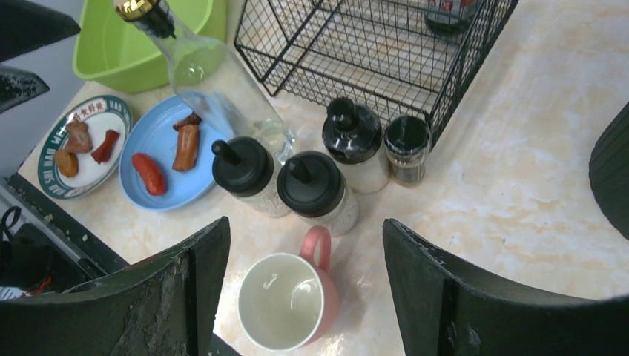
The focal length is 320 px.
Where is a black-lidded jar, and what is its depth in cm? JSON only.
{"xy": [352, 126], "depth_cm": 29.3}
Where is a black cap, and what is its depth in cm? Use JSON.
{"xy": [311, 181], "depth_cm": 29.7}
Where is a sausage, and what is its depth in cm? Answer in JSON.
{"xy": [149, 170], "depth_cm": 47.5}
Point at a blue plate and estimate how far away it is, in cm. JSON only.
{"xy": [151, 140], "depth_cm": 52.3}
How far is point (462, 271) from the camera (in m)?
0.09
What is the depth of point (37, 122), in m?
0.66
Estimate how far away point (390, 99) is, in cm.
31.0
